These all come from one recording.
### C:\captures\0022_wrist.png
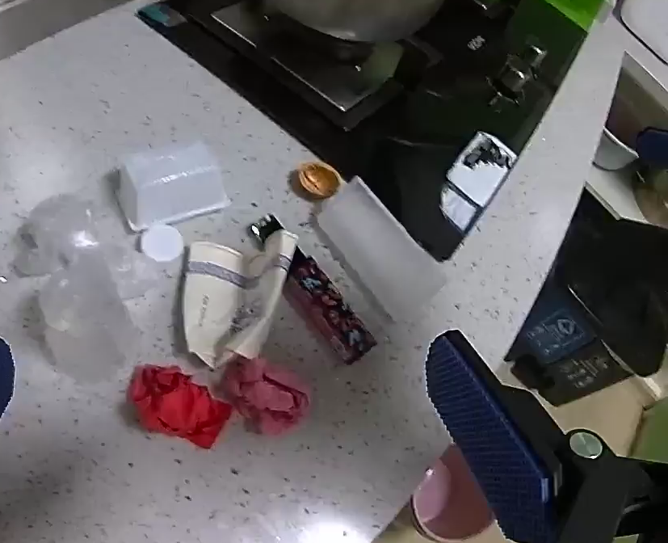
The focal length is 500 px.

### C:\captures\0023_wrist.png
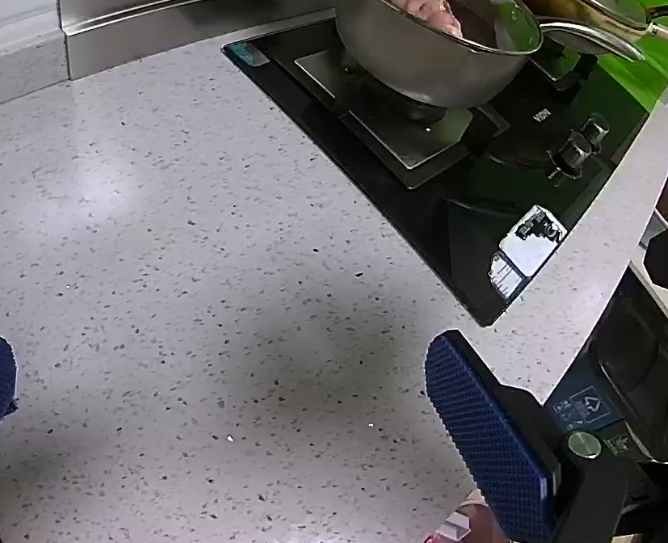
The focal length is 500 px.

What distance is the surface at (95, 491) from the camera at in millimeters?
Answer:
278 mm
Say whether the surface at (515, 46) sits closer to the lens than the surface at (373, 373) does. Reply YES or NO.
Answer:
NO
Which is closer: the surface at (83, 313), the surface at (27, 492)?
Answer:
the surface at (27, 492)
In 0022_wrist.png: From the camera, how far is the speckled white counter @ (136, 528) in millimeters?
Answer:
264 mm
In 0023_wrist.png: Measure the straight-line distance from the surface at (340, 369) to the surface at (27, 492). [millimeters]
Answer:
244 mm
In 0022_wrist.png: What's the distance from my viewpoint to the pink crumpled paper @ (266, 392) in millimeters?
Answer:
289 mm
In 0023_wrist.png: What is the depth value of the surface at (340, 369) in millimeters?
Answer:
381 mm
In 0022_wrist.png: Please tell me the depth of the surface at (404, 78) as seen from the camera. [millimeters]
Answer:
508 mm
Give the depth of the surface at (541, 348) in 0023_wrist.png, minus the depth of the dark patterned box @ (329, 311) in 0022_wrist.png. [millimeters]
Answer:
100 mm
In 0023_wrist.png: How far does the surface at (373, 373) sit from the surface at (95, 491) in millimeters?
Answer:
222 mm
